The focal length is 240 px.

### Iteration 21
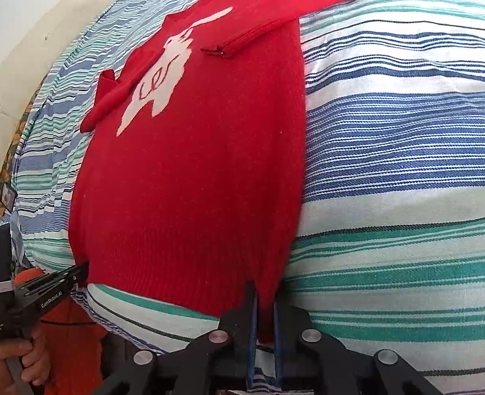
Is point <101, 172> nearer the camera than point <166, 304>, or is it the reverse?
point <166, 304>
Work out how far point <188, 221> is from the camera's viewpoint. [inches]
6.1
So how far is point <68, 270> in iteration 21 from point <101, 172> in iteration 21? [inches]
5.0

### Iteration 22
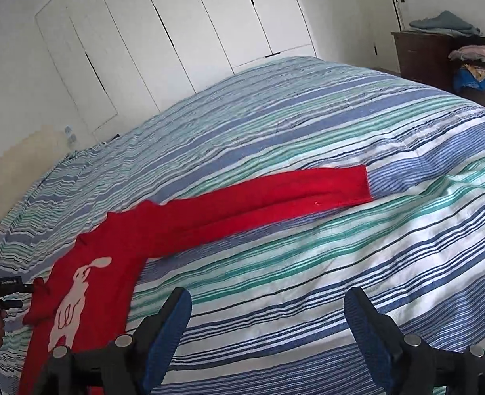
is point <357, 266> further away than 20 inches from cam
no
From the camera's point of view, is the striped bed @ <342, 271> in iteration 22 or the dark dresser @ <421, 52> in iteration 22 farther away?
dark dresser
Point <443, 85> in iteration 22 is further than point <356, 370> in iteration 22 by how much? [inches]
37.1

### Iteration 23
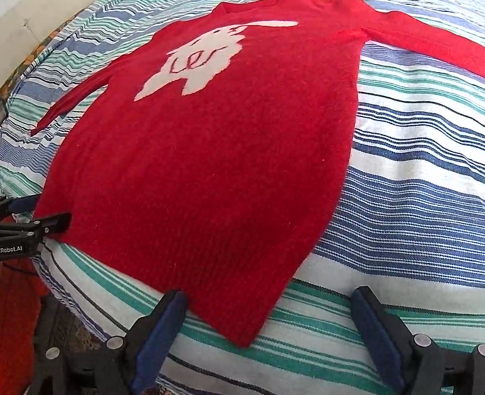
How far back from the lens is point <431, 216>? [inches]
4.0
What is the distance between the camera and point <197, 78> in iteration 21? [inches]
8.2

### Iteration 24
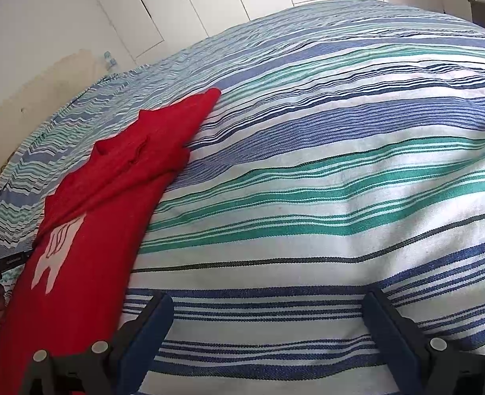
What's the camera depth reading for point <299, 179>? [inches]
6.4
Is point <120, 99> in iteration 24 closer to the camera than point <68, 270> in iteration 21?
no
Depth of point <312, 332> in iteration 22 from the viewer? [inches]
6.5
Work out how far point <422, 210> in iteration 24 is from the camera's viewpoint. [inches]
4.1
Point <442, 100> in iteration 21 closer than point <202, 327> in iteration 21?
yes
